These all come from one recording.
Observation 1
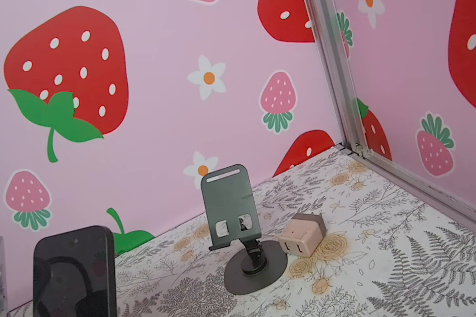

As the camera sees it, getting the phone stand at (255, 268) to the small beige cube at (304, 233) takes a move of 56 millimetres to the right, 40 millimetres up and 14 millimetres back.
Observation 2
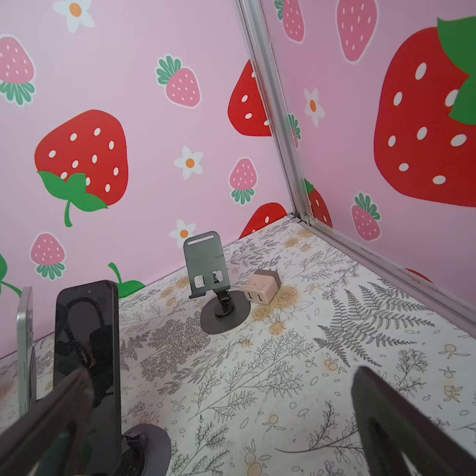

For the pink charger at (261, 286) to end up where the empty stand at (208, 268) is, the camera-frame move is 78 millimetres to the left, 26 millimetres up and 4 millimetres back.
